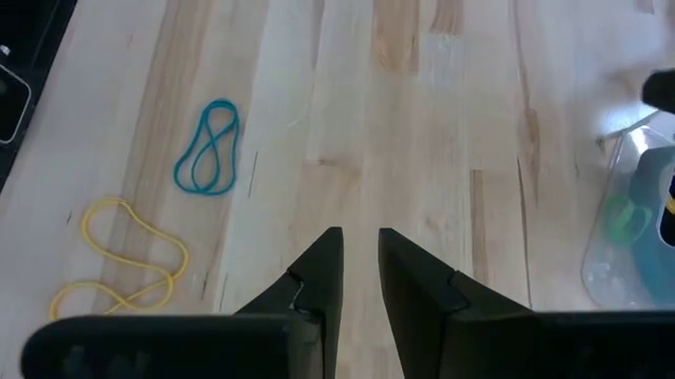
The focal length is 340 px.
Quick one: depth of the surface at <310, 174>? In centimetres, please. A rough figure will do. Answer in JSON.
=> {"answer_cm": 25}
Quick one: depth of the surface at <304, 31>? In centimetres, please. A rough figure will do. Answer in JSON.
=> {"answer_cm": 29}
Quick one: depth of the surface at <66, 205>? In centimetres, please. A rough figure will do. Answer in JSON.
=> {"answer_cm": 22}
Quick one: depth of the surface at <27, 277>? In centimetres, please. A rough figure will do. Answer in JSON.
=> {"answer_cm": 20}
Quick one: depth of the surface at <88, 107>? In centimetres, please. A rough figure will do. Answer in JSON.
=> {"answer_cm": 24}
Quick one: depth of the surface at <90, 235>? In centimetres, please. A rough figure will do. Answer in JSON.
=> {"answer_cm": 22}
